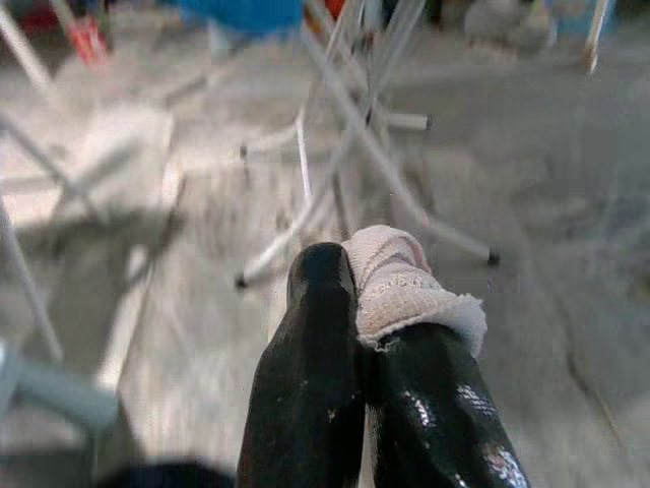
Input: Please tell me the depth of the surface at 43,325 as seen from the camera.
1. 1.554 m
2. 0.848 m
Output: 2
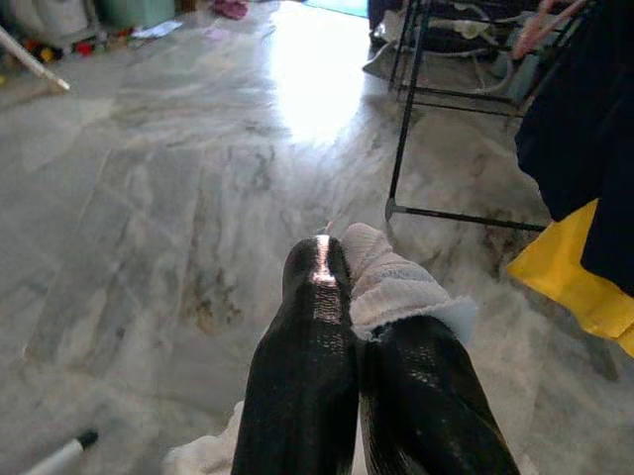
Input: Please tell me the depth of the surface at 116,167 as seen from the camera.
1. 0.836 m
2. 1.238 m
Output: 2
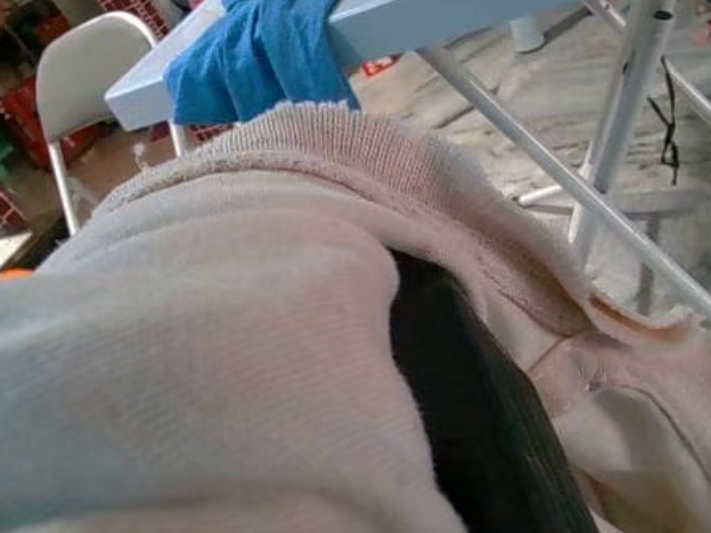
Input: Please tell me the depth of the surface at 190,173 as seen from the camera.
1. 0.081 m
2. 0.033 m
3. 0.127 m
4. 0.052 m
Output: 1
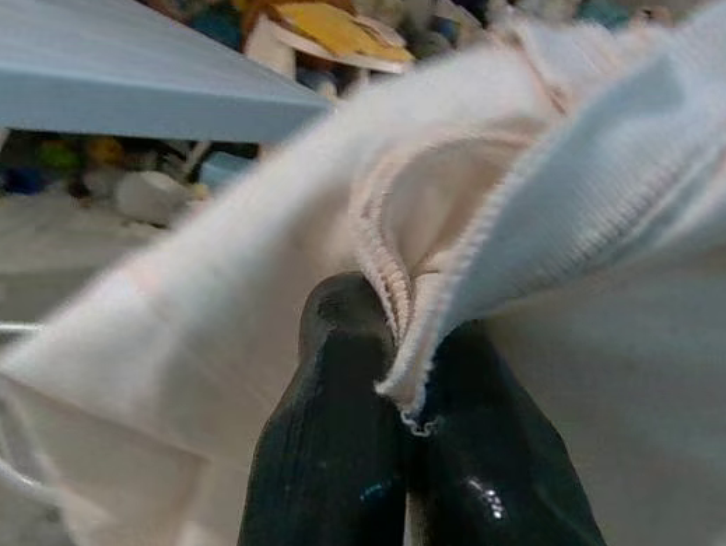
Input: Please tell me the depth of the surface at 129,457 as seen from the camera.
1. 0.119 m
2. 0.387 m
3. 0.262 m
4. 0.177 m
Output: 1
